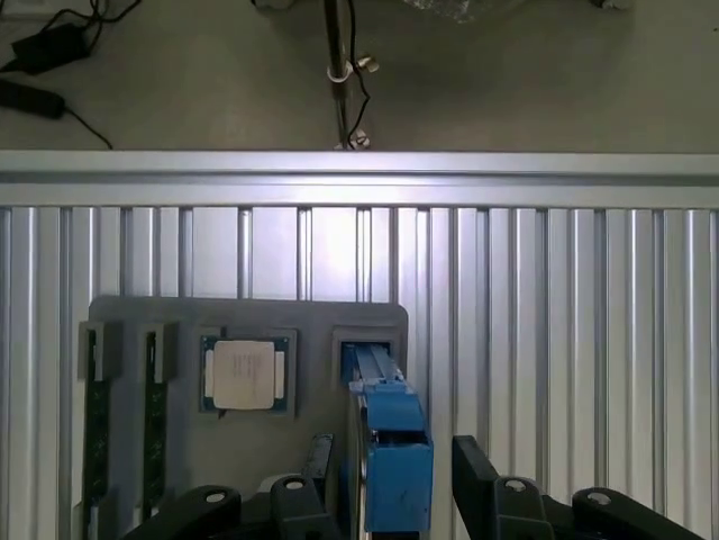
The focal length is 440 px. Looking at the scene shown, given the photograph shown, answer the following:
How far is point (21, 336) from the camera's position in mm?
288

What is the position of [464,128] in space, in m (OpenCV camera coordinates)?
(0.271, -0.374, 1.128)

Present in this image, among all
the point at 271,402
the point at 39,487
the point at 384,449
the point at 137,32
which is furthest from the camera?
the point at 137,32

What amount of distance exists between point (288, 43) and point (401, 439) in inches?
47.92

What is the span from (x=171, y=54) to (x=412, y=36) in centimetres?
62.7

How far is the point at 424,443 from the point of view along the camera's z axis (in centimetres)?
13.4

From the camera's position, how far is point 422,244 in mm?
294

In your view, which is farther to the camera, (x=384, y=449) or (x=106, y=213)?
(x=106, y=213)

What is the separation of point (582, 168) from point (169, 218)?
0.277 metres

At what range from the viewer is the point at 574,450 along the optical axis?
0.292 meters

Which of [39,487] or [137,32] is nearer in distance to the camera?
[39,487]

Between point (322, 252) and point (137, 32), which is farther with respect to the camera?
point (137, 32)

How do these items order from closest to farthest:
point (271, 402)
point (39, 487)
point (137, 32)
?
point (271, 402) < point (39, 487) < point (137, 32)

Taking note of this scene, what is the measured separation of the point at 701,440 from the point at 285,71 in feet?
3.742

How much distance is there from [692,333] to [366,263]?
0.225m

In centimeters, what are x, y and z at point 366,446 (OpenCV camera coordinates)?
(0.2, 5.2, 13.3)

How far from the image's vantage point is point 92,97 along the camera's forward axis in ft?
3.686

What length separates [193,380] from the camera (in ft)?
0.910

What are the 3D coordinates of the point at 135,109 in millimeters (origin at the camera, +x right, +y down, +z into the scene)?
(-574, -425, 1126)

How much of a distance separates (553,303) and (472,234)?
0.233 ft

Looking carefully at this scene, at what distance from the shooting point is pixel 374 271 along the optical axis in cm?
29.2

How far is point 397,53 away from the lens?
113.2 cm

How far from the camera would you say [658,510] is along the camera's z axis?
0.293 m
